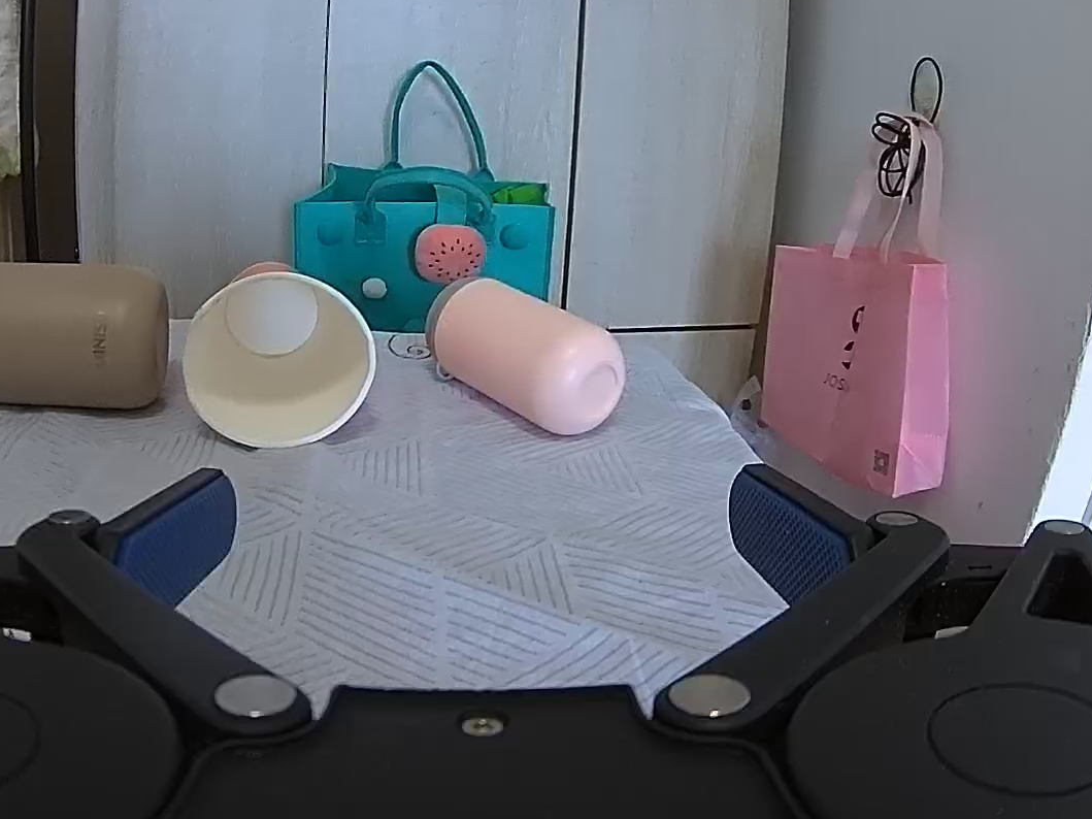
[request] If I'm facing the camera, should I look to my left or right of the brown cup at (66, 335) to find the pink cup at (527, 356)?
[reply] left
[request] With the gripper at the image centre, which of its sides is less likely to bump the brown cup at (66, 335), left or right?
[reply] right
